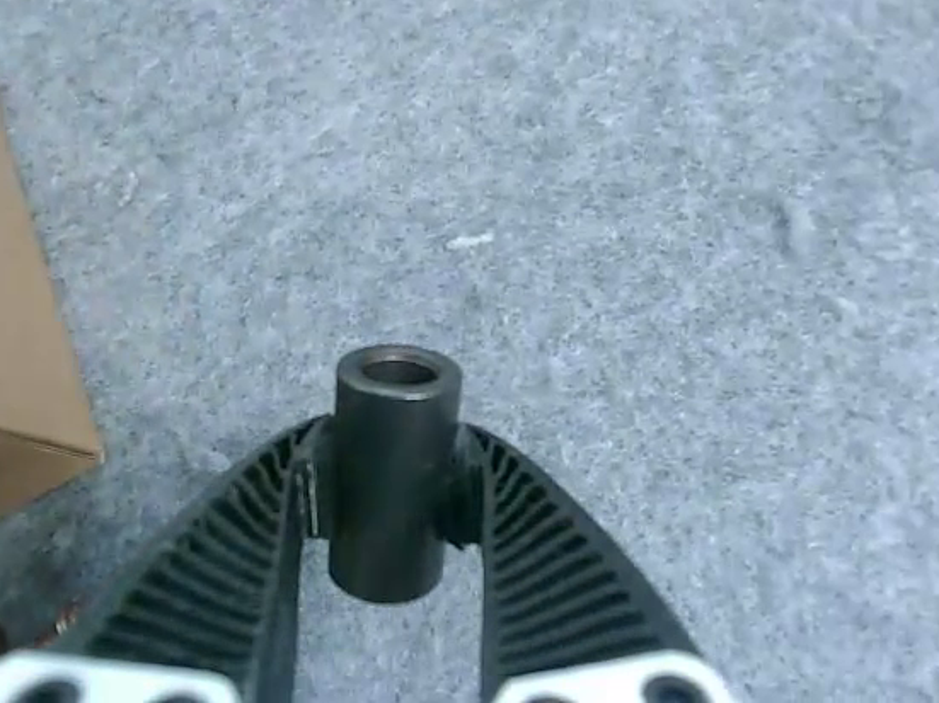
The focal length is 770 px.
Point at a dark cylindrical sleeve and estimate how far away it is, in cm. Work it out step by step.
Pixel: (391, 482)
Endpoints: (373, 602), (403, 346)
Size in pixels = sqrt((403 - 373)^2 + (602 - 346)^2) = 258 px
Real size: about 4.1 cm
Depth = focal length * real size / size in pixels = 770 * 4.1 / 258 = 12.2 cm
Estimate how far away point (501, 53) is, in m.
0.238
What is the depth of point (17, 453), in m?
0.181
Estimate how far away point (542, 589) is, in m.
0.090
